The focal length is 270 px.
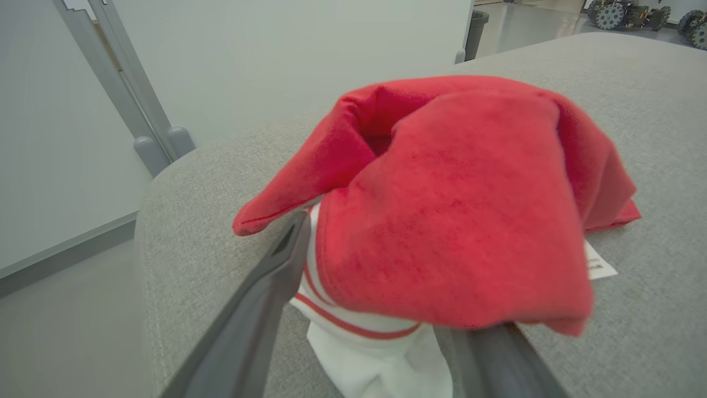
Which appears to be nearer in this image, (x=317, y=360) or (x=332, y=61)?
(x=317, y=360)

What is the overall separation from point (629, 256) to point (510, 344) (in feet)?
0.516

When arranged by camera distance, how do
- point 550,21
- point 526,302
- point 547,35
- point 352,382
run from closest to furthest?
point 526,302
point 352,382
point 547,35
point 550,21

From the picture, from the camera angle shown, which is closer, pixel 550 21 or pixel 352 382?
pixel 352 382

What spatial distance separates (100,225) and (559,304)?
799 millimetres

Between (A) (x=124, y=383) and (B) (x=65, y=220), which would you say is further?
(B) (x=65, y=220)

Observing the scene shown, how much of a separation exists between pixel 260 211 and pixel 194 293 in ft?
0.256

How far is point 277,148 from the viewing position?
263 millimetres

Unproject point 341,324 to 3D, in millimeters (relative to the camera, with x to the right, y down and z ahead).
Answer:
(-5, 50, 107)

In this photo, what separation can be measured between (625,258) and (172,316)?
0.276m

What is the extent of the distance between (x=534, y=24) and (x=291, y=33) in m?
2.796

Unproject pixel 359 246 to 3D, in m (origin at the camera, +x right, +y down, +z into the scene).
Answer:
(0.002, 0.015, 0.083)

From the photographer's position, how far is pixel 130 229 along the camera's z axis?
0.639 metres

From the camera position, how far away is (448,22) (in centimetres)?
86.0

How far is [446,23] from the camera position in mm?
854

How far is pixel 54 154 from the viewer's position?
47.3 centimetres

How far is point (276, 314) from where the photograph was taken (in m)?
0.075

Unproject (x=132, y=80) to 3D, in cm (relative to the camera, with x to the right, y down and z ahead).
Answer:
(-40.9, -21.9, 48.8)

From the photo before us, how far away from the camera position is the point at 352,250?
0.277ft

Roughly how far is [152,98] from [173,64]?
0.077 meters

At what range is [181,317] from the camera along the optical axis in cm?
16.4

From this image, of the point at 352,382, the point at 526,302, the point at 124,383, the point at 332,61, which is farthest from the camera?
the point at 332,61

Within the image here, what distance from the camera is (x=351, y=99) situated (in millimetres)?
107
